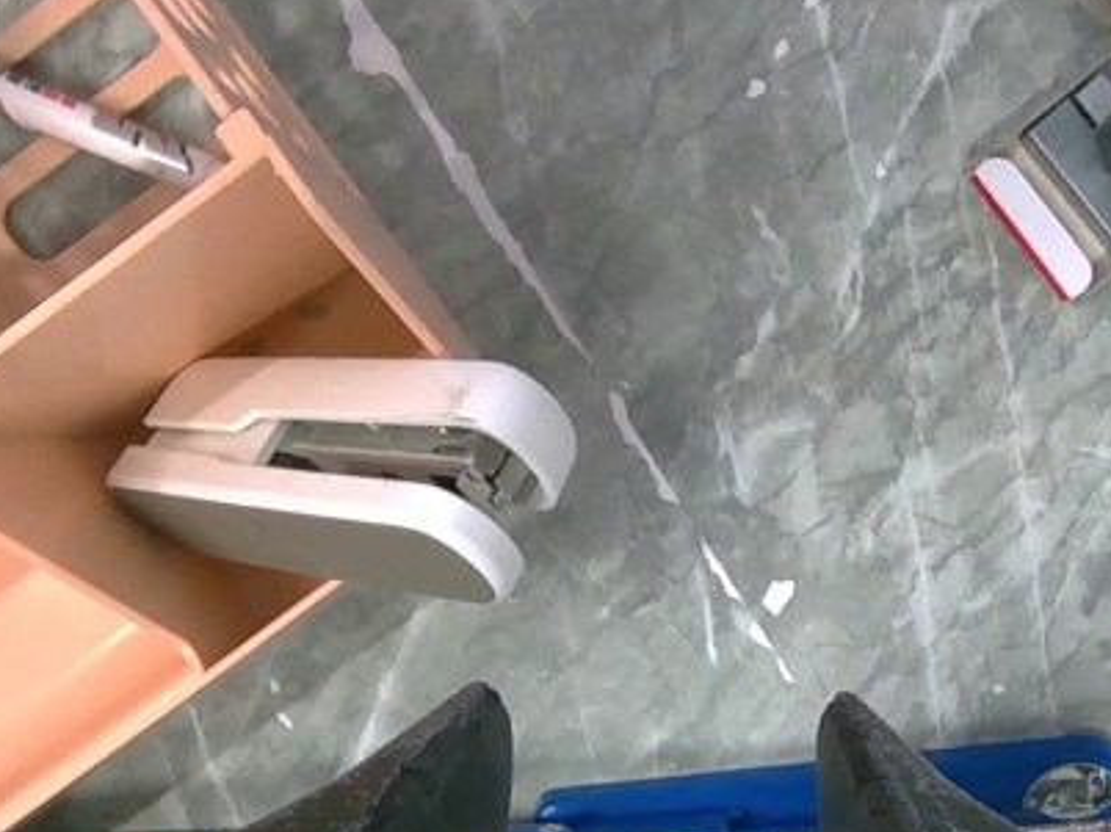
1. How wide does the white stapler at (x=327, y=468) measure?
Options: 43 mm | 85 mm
43 mm
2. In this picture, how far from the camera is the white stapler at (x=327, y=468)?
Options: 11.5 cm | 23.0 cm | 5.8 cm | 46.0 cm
23.0 cm
